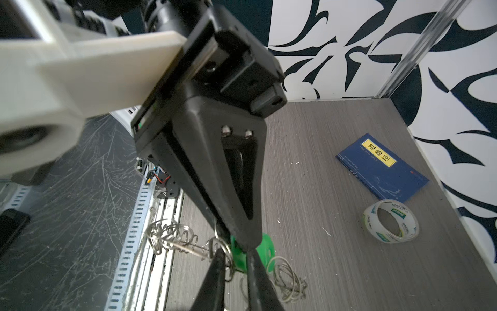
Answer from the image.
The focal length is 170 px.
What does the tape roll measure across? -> 4.0 inches.
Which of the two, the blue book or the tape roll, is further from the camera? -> The blue book.
